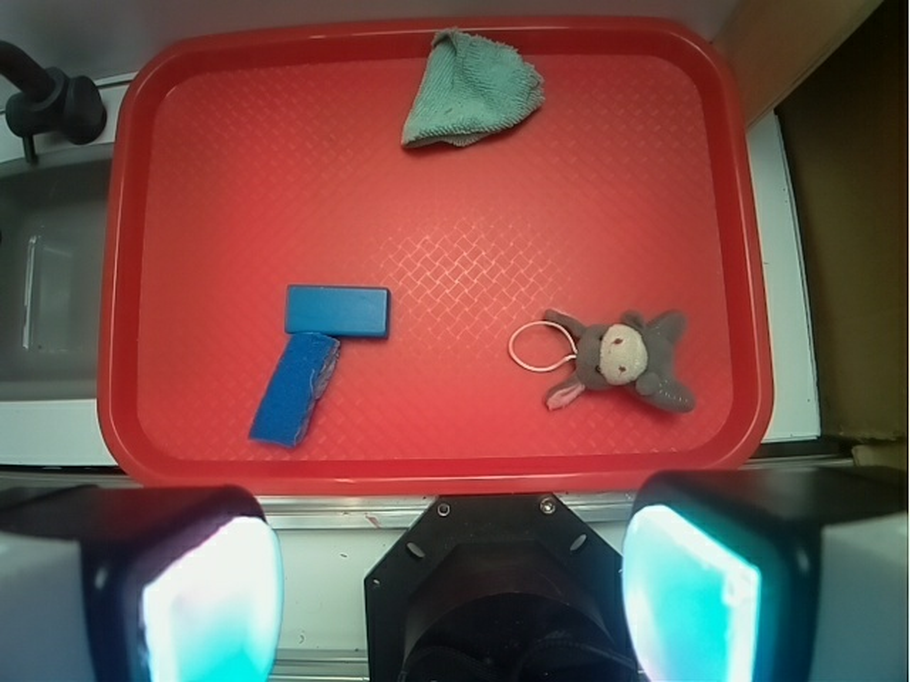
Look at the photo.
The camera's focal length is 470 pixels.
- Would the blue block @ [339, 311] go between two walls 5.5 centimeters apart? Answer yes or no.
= Yes.
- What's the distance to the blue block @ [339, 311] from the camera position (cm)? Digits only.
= 29.2
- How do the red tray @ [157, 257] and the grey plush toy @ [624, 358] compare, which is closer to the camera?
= grey plush toy
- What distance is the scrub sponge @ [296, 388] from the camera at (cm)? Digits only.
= 28.2
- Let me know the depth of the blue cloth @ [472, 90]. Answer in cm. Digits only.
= 30.4
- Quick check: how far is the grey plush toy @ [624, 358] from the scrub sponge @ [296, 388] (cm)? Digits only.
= 19.4
